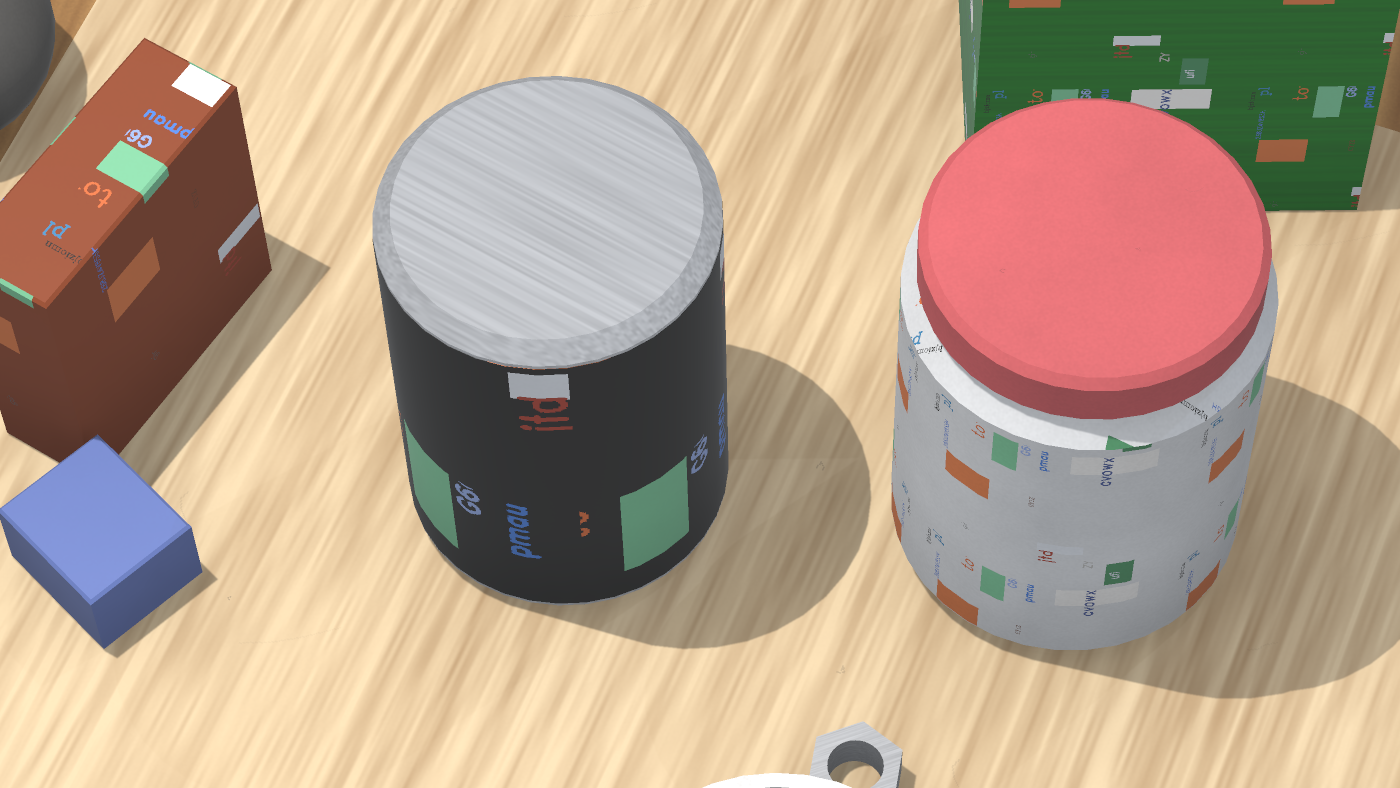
Query: Could you estimate how far the box at <125, 253> is from the camera in millimeters?
Result: 905
Query: I need the actual distance from the box at <125, 253> to the block at <100, 541>, not the on-screen one. I need it in millimeters.
Result: 65
Query: How far does point <204, 673> lie from the point of view of this shot in millimeters?
Result: 922
Query: From this vantage point, how far off is the block at <100, 541> in millimeters?
Result: 915
Query: So how far is the jar at <1080, 372> from the can at <557, 336> in millimeters?
Result: 107
Query: Where along the depth axis is the jar at <1080, 372>, counting from the camera in millimeters?
Result: 827
